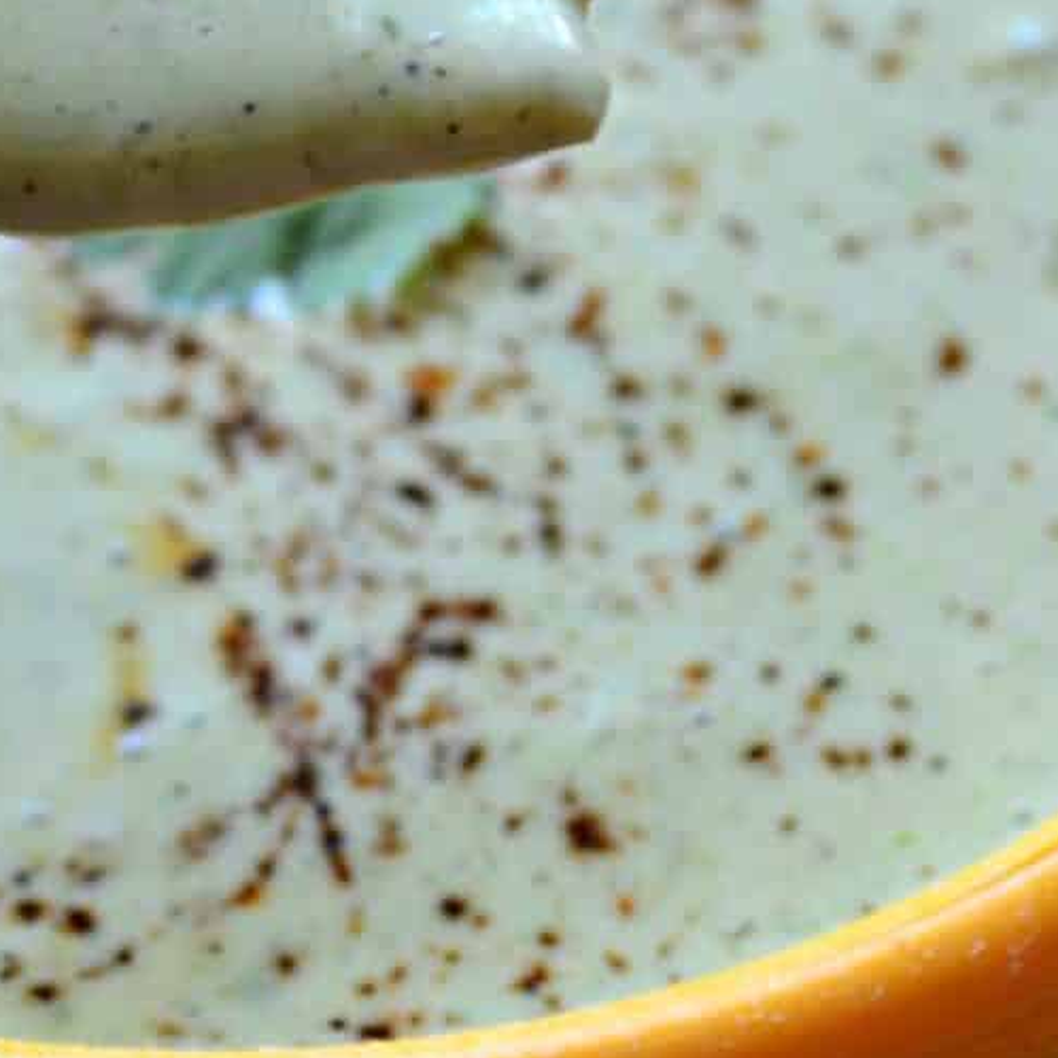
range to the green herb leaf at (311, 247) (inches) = 14
